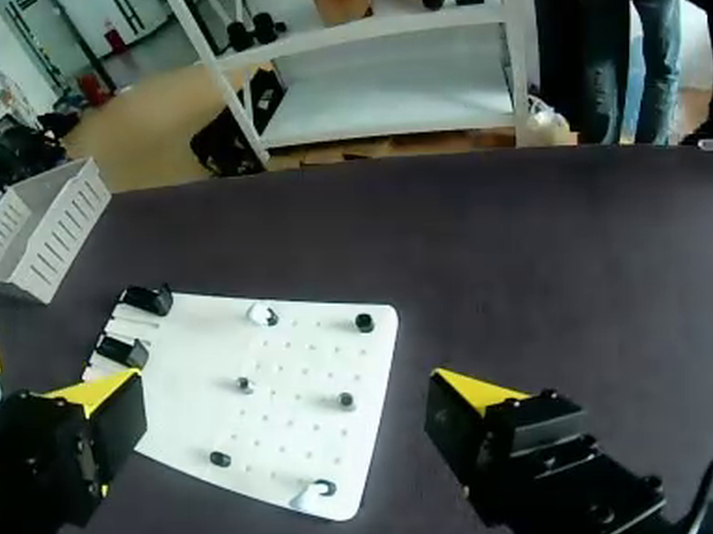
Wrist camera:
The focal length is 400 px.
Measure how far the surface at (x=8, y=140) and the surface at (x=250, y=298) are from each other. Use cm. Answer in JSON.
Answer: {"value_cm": 299.5}
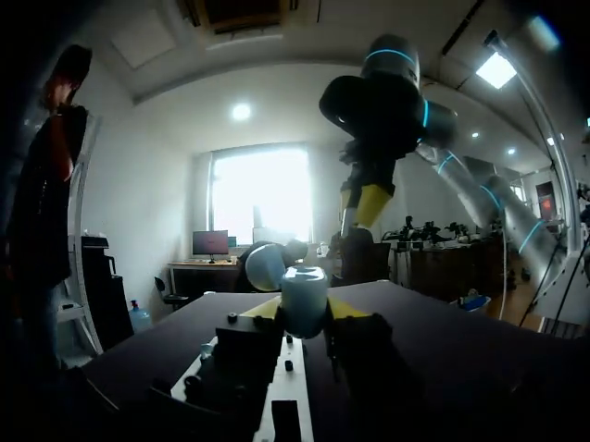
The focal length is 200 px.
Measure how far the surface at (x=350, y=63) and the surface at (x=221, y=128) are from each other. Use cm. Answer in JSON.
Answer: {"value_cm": 178.4}
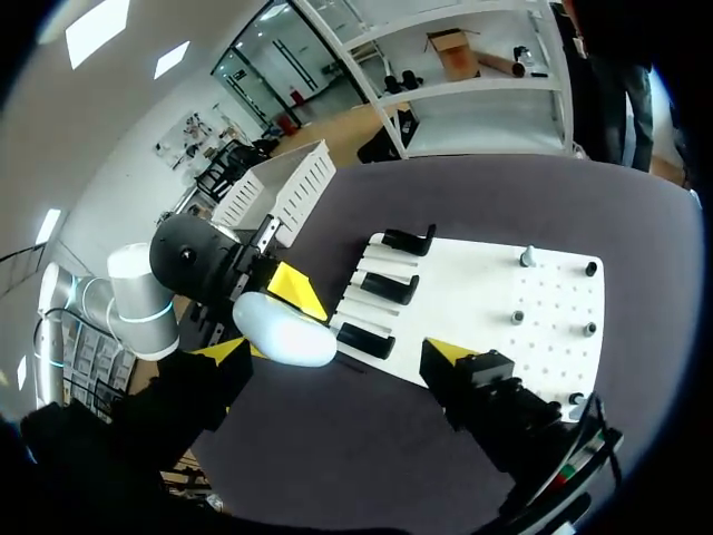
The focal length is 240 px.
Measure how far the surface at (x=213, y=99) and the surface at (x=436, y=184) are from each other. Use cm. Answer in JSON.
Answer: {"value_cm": 488.9}
